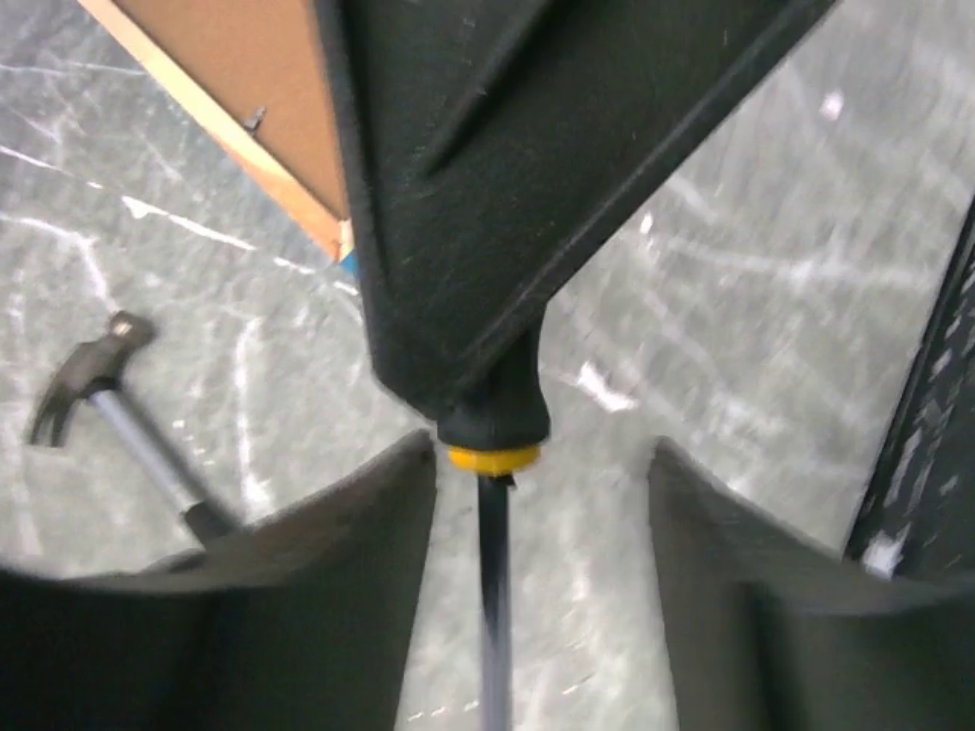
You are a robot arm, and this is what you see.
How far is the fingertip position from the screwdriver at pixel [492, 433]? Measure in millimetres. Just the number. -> 43
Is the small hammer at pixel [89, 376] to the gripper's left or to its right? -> left
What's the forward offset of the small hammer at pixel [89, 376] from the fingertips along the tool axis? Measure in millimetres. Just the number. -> 129
